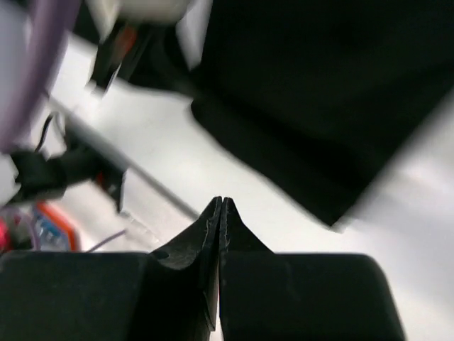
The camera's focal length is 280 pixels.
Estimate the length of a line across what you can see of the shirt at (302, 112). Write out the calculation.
Actual size: about 22.9 cm
Endpoints: (191, 112), (430, 112)
Size in the image = 430 - 191 = 239 px
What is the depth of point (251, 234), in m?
0.095
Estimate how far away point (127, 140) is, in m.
0.433
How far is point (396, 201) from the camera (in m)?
0.222
